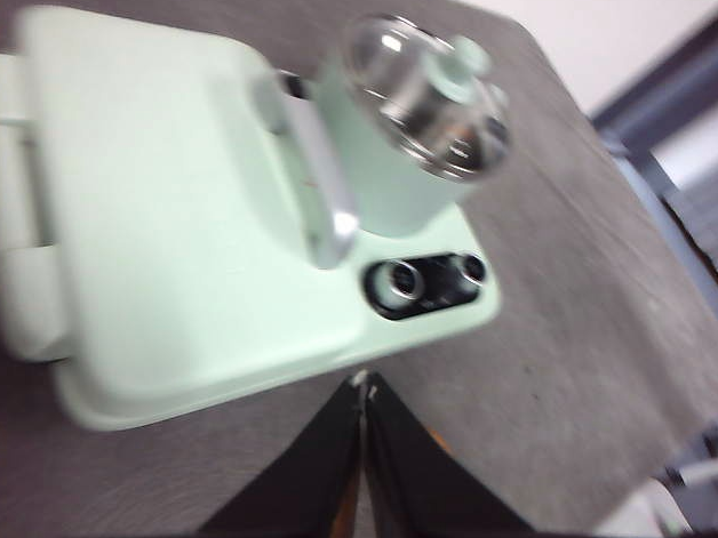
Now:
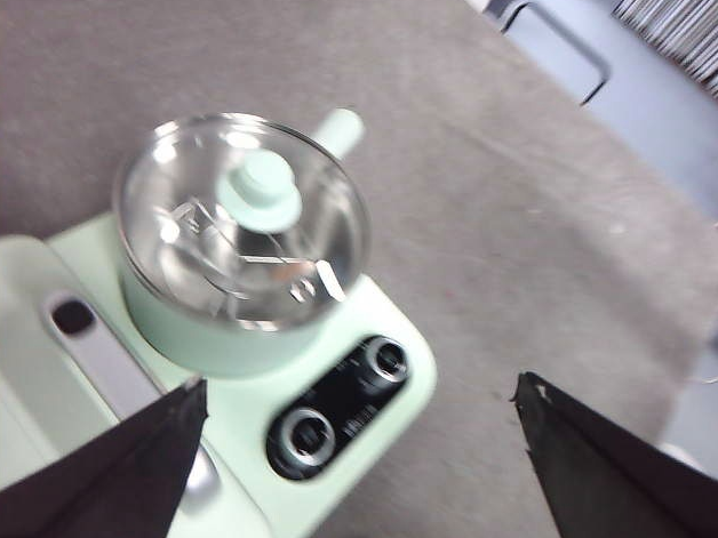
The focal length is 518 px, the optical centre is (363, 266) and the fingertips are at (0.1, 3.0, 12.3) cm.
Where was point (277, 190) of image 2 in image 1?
[473, 67]
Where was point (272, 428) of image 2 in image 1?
[371, 270]
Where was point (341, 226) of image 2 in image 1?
[476, 136]
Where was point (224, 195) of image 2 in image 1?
[427, 59]
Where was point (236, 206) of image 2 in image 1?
[431, 69]
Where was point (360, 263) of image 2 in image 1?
[490, 164]
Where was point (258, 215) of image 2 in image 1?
[445, 83]
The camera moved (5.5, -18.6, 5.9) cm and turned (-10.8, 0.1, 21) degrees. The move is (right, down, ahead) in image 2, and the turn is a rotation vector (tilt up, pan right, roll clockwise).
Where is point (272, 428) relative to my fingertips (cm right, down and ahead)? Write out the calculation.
Same point in image 1: (371, 270)
Lens distortion: small
Without the rotation = (371, 270) rotated by (10.8, -0.1, -21) degrees = (353, 170)
Disparity in y = 170 − 428 = -258 px
Pixels from centre = 170 − 266 = -96 px
Depth = (focal length × move down − pixels from centre × move ahead) / disparity = (518 × (-18.6) − (-96) × 5.9) / (-258) = (-9634.8 − (-566.4)) / (-258) = -9068.4 / (-258) = 35.1 cm
Right of the camera = (x − centre x) × depth / focal length = (272 − 363) × 35.1 / 518 = -6.2 cm
Down from the camera = (y − centre y) × depth / focal length = (428 − 266) × 35.1 / 518 = 11.0 cm
From the fingertips = (right, down, depth) − fingertips = (-6.2, 11.0, 35.1) − (0.1, 3.0, 12.3) = (-6.3, 8.0, 22.8) cm
Is that point where the fingertips would close? no
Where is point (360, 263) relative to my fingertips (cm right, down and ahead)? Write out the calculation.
Same point in image 1: (490, 164)
Lens distortion: small
Without the rotation = (490, 164) rotated by (10.8, -0.1, -21) degrees = (431, 17)
Disparity in y = 17 − 263 = -246 px
Pixels from centre = 17 − 266 = -249 px
Depth = (focal length × move down − pixels from centre × move ahead) / disparity = (518 × (-18.6) − (-249) × 5.9) / (-246) = (-9634.8 − (-1469.1)) / (-246) = -8165.7 / (-246) = 33.2 cm
Right of the camera = (x − centre x) × depth / focal length = (360 − 363) × 33.2 / 518 = -0.2 cm
Down from the camera = (y − centre y) × depth / focal length = (263 − 266) × 33.2 / 518 = -0.2 cm
From the fingertips = (right, down, depth) − fingertips = (-0.2, -0.2, 33.2) − (0.1, 3.0, 12.3) = (-0.3, -3.2, 20.9) cm
Is that point where the fingertips would close? no
